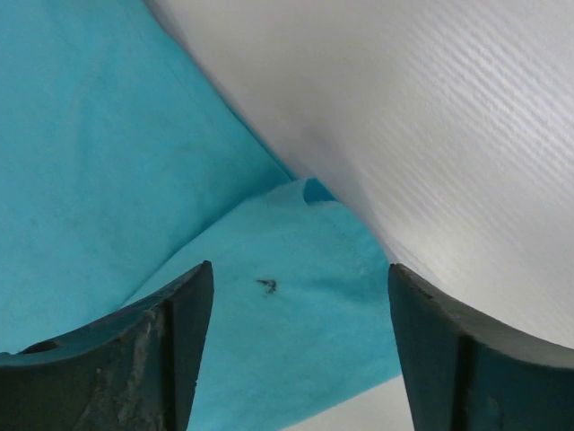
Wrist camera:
Of the spot at <135, 338> and the spot at <153, 163>, the one nearer the lens is the spot at <135, 338>.
In this image, the depth of the spot at <251, 360> is roughly 24 centimetres.
From where the picture was taken, the spot at <151, 76> is about 20 centimetres away.
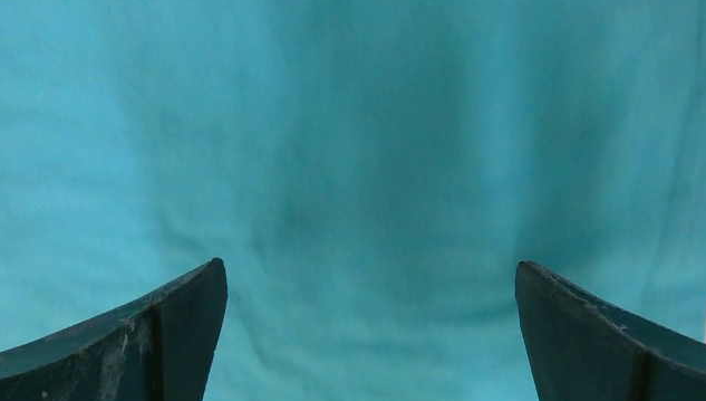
Of the spot at <552, 378> and the spot at <599, 324>, the one nearer the lens is the spot at <599, 324>.
In this image, the depth of the spot at <606, 282> is roughly 14 centimetres.
From where the picture was taken, the spot at <325, 249> is about 17 centimetres away.
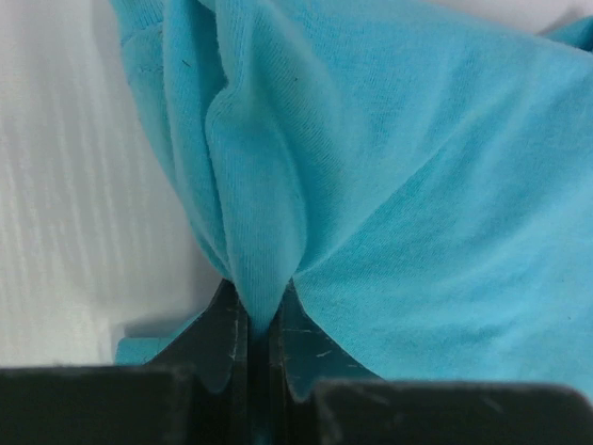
Of the spot at <462, 351> and the spot at <454, 184>, the one nearer the lens is the spot at <454, 184>.
In this image, the depth of the spot at <404, 228> is roughly 15 centimetres.
From where the picture was taken, the spot at <478, 90> is about 14 centimetres away.
